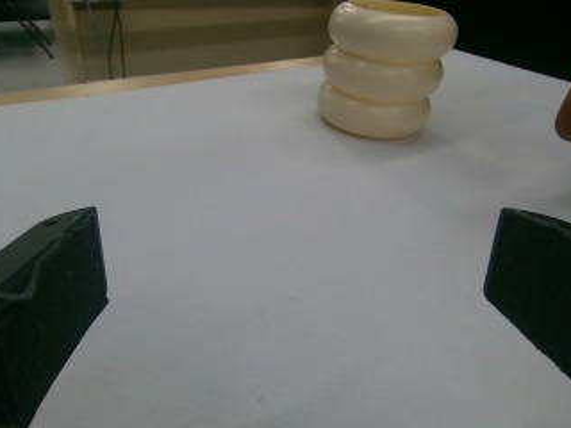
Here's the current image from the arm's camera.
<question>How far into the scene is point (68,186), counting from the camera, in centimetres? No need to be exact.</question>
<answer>Point (68,186) sits about 24 centimetres away.</answer>
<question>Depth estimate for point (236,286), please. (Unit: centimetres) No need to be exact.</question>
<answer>Somewhere near 19 centimetres.</answer>
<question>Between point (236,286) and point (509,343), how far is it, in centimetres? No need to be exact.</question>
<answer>Looks like 13 centimetres.</answer>
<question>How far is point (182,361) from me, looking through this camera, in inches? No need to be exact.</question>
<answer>6 inches or so.</answer>
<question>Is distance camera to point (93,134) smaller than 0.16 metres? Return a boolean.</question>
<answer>False</answer>
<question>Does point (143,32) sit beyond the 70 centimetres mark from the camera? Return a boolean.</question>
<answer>True</answer>
